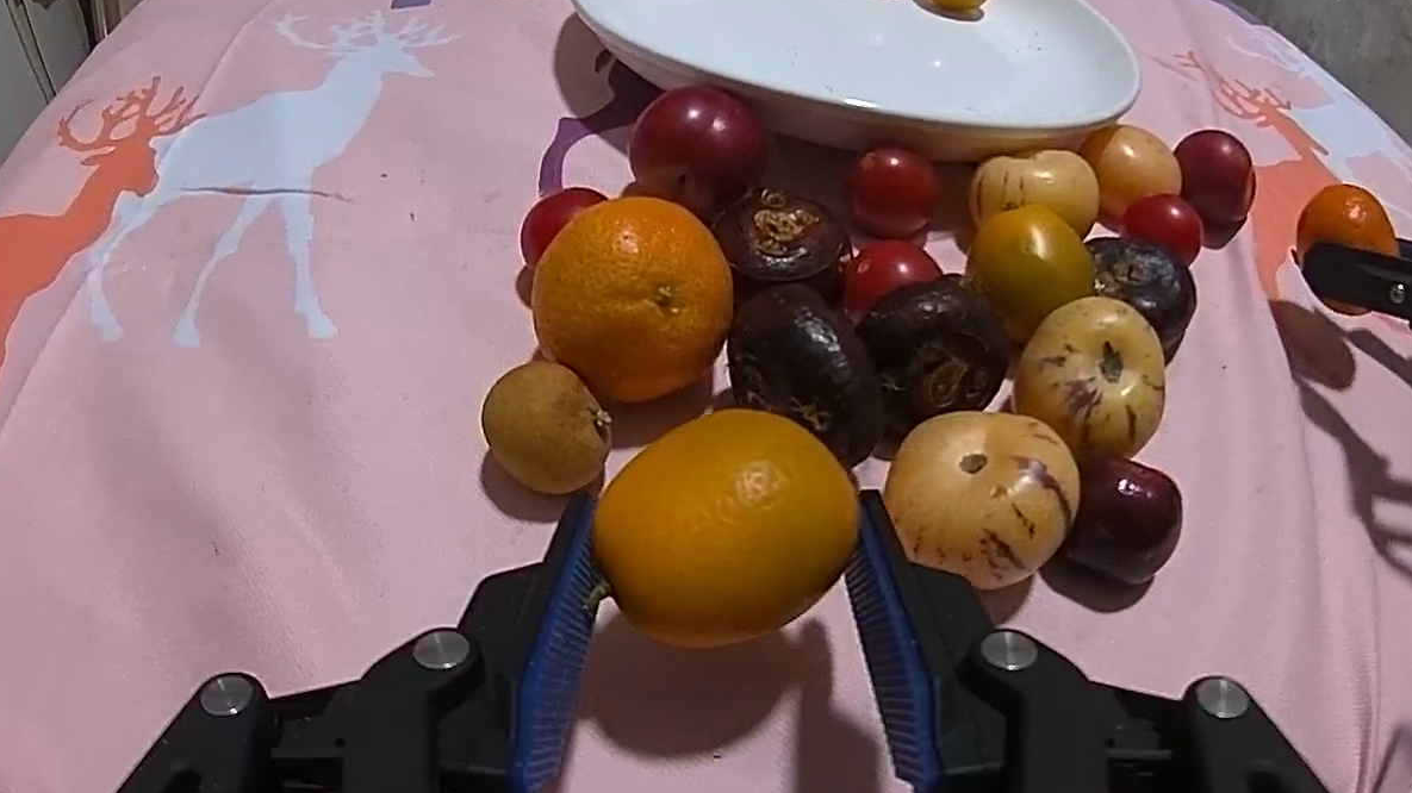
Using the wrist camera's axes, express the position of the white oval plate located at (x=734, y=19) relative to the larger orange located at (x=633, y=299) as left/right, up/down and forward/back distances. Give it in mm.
right 24mm; up 137mm; forward 163mm
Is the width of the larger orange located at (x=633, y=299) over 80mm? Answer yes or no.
no
